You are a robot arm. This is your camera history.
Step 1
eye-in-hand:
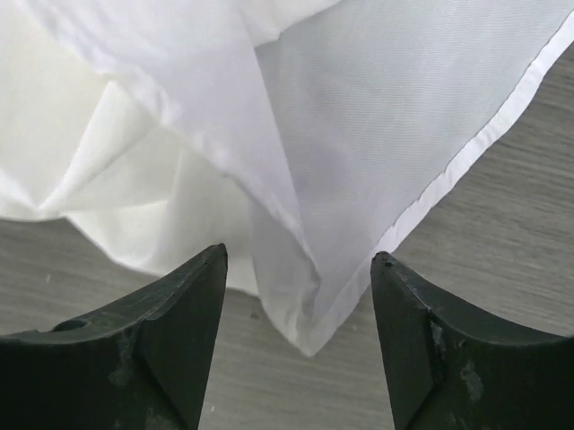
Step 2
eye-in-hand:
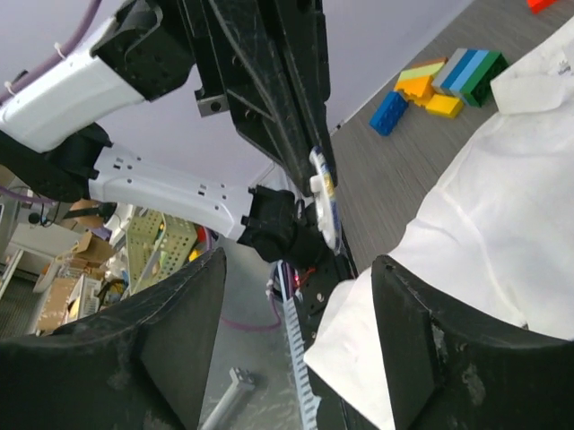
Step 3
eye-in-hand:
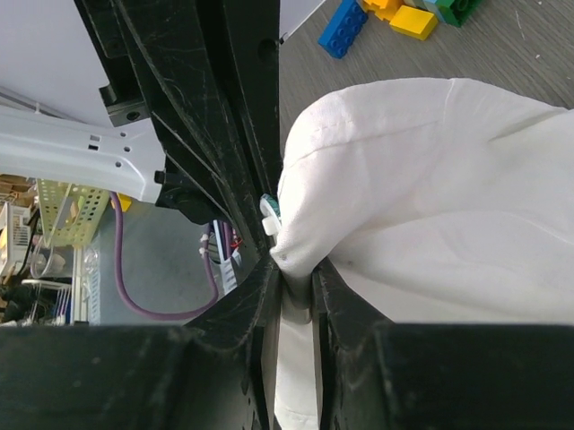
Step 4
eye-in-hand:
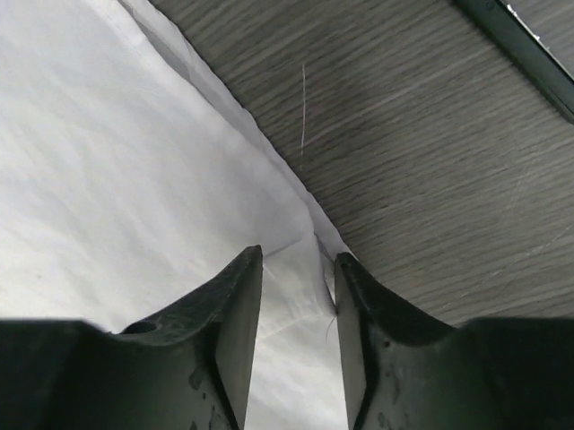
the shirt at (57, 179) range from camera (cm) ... 16
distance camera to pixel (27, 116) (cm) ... 16
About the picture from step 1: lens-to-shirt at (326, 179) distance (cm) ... 16
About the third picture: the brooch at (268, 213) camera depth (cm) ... 15
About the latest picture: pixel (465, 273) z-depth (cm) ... 14
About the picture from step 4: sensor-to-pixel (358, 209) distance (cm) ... 14
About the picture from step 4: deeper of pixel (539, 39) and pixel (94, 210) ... pixel (94, 210)
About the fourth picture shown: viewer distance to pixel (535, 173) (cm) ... 12
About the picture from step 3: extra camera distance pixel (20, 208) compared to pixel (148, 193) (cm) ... 220
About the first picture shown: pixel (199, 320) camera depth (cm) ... 12
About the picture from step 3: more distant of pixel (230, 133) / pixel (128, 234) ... pixel (128, 234)
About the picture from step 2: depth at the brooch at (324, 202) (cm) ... 15
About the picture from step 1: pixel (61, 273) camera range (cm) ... 18
